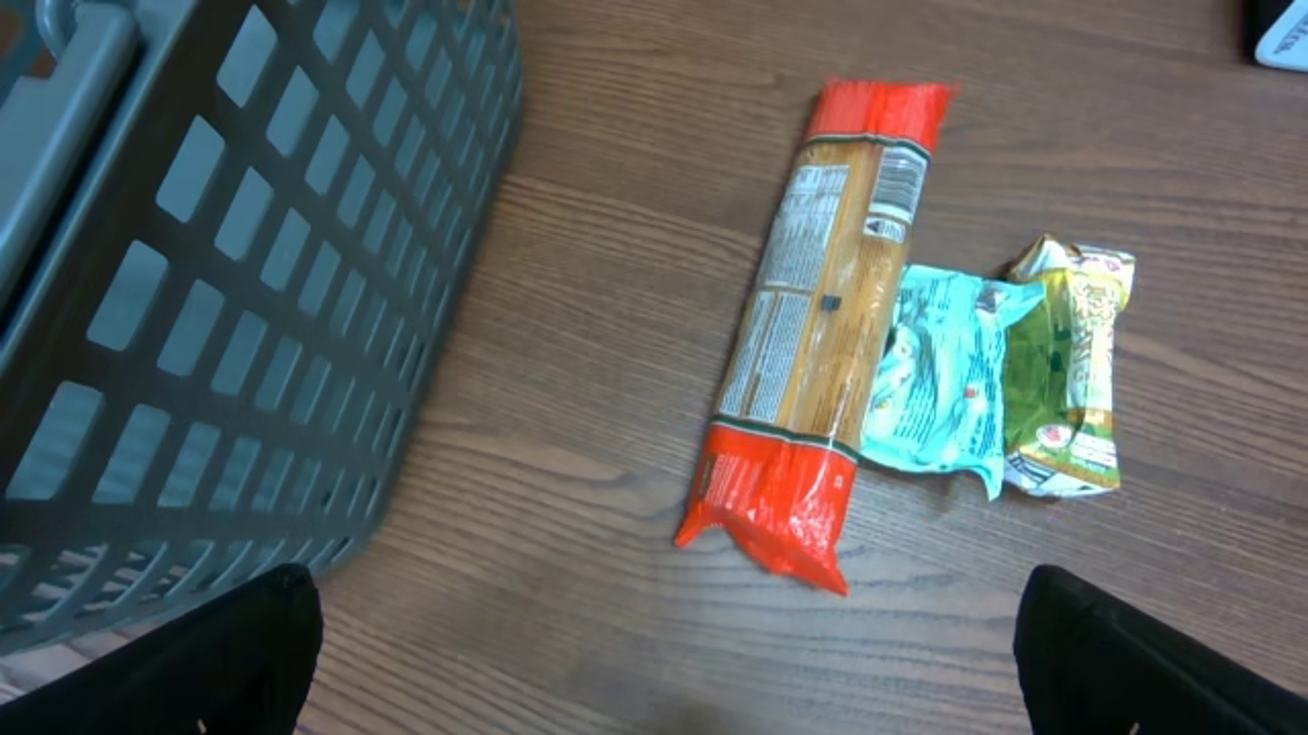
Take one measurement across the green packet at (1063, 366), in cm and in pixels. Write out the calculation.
Real span ≈ 13.0 cm
Edge pixels: (1055, 494), (1072, 246)
Span in the image = √((1072 - 1055)² + (494 - 246)²) = 249 px
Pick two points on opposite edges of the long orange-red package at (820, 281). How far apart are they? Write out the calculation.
Real span ≈ 28.2 cm
Edge pixels: (762, 562), (862, 82)
Span in the image = √((862 - 762)² + (562 - 82)²) = 490 px
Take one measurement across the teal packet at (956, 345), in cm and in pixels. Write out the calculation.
Real span ≈ 10.9 cm
Edge pixels: (928, 472), (972, 277)
Span in the image = √((972 - 928)² + (472 - 277)²) = 200 px
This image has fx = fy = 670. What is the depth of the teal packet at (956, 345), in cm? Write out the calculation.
Distance = focal length × real span / span in the image = 670 × 10.9 / 200 = 36.5 cm
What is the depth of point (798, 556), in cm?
32.0
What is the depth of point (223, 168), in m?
0.177
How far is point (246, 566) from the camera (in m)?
0.236
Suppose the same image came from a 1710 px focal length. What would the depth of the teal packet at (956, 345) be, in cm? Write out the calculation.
Distance = focal length × real span / span in the image = 1710 × 10.9 / 200 = 93.2 cm
